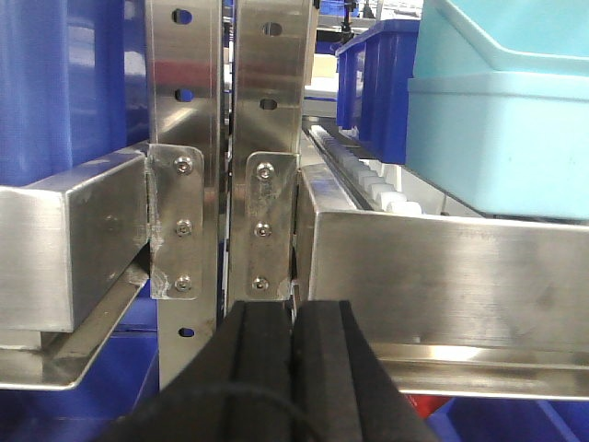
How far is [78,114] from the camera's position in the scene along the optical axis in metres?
0.30

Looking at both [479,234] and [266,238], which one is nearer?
[479,234]

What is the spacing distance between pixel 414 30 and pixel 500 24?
11.1cm

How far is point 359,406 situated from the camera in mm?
73

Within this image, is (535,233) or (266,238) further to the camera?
(266,238)

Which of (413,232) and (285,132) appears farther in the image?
(285,132)

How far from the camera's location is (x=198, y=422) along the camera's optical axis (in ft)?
0.21

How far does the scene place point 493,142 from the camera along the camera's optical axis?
32.8cm

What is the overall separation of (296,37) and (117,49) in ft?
0.46

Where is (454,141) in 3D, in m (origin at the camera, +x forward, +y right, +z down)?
(0.392, 0.147, -0.051)

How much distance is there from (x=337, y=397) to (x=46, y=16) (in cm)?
26.3

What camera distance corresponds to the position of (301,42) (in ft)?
1.02

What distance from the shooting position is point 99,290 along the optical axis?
254mm

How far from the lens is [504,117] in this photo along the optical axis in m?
0.32

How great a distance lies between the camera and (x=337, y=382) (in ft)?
0.26

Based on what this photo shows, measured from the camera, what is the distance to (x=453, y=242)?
0.22 metres

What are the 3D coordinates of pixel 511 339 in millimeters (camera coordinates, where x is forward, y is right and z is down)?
(241, 120, 72)

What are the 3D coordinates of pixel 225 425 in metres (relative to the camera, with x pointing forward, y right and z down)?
(0.065, -0.008, 0.032)

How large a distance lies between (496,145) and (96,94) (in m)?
0.28

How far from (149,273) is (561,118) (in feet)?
1.07

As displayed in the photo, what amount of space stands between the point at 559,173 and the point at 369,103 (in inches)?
13.80
